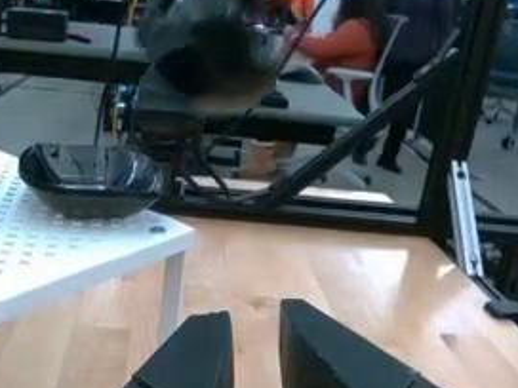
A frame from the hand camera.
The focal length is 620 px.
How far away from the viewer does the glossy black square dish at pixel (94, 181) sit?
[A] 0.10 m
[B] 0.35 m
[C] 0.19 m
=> B
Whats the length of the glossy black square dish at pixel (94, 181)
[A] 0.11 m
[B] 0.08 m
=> B
